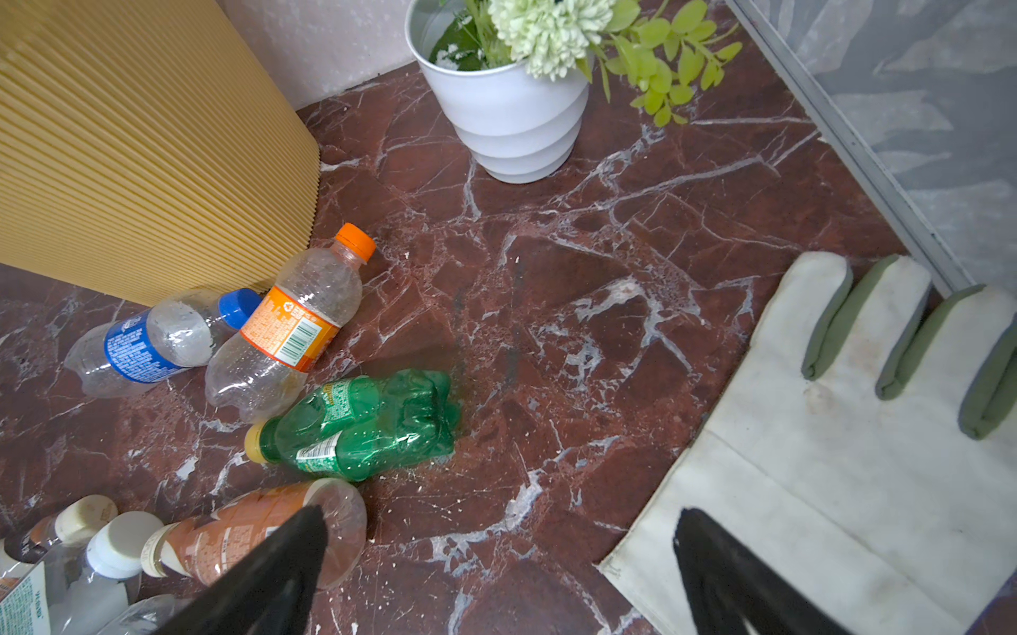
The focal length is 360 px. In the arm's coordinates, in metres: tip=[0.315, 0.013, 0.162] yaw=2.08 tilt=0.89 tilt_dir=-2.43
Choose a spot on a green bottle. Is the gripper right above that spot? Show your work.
Green bottle: pixel (365, 426)
Going straight down, the gripper lands at: (549, 498)
Offset right in the picture ~ -0.109 m
Offset up in the picture ~ 0.041 m
Picture right, in the arm's axes = (cos(yaw), sin(yaw)) = (cos(2.08), sin(2.08)) = (-0.487, 0.873)
Picture up, in the arm's axes = (-sin(yaw), cos(yaw)) = (-0.873, -0.487)
Move = offset right * picture right + offset up * picture up = -0.109 * (-0.487, 0.873) + 0.041 * (-0.873, -0.487) = (0.017, -0.115) m
Target = tip + move = (0.315, 0.013) + (0.017, -0.115) = (0.332, -0.102) m
Length of the move = sqrt(0.017**2 + (-0.115)**2) = 0.116 m
Lined up (within 0.02 m)? 0.116 >= 0.02, so no
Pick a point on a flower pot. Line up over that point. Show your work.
Flower pot: pixel (514, 115)
Going straight down, the gripper lands at: (549, 498)
Offset right in the picture ~ 0.000 m
Offset up in the picture ~ 0.218 m
Picture right, in the arm's axes = (cos(yaw), sin(yaw)) = (cos(2.08), sin(2.08)) = (-0.487, 0.873)
Picture up, in the arm's axes = (-sin(yaw), cos(yaw)) = (-0.873, -0.487)
Move = offset right * picture right + offset up * picture up = 0.000 * (-0.487, 0.873) + 0.218 * (-0.873, -0.487) = (-0.190, -0.106) m
Target = tip + move = (0.315, 0.013) + (-0.190, -0.106) = (0.125, -0.093) m
Length of the move = sqrt((-0.190)**2 + (-0.106)**2) = 0.218 m
Lined up already (within 0.02 m)? 0.218 >= 0.02, so no
